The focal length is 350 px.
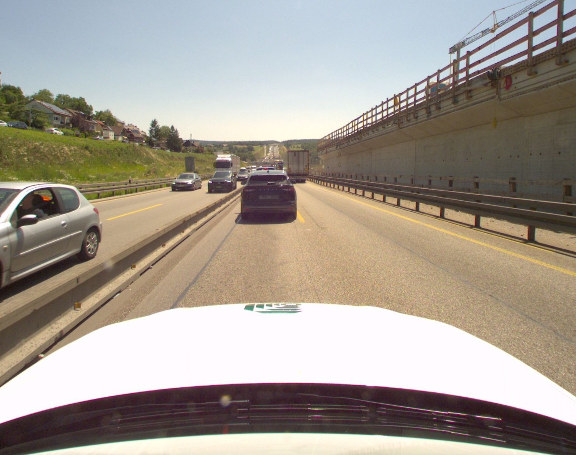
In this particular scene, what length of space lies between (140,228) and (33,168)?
28222mm

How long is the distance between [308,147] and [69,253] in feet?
126

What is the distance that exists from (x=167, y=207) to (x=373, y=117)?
62.2 feet

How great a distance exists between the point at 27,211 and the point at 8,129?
5091 centimetres

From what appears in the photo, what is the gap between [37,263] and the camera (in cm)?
478

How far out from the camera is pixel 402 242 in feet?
25.3

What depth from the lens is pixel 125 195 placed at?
22.1 metres

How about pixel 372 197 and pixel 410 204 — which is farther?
pixel 372 197

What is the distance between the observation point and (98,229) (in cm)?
640

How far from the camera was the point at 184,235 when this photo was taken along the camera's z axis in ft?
26.0

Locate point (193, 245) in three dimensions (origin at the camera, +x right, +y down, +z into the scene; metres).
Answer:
(-2.01, 0.35, 7.47)

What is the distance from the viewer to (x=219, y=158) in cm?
5381

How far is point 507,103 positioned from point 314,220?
8.33 metres

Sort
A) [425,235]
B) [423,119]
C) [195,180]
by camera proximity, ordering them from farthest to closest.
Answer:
[195,180], [423,119], [425,235]

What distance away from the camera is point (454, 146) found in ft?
59.5

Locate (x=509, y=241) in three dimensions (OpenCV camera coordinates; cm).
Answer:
(473, 23, 796)

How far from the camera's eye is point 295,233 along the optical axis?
8.82 meters

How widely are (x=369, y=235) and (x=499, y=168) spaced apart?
31.9 feet

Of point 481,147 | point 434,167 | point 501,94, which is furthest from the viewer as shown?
point 434,167

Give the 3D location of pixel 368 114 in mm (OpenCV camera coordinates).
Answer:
(6855, -9594, 29269)

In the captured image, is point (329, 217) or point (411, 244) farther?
point (329, 217)

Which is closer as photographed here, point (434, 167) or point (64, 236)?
point (64, 236)

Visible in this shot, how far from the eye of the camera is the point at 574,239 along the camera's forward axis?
8.11 m
